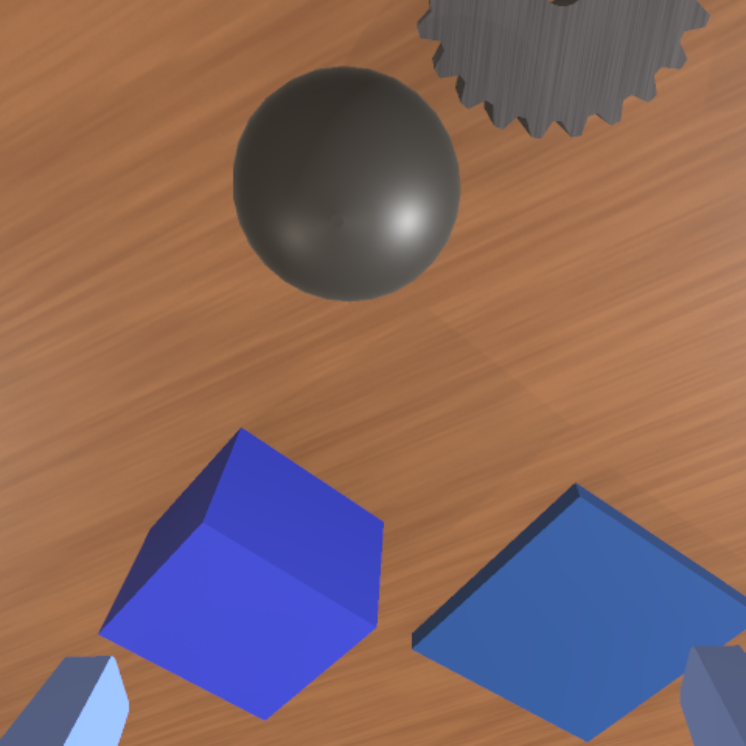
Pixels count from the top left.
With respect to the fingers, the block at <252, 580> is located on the left.
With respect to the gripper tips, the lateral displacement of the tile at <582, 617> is 2.0 inches to the right.
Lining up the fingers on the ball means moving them 0.4 inches to the left and 2.6 inches up.
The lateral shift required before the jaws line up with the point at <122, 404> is 2.9 inches to the left.
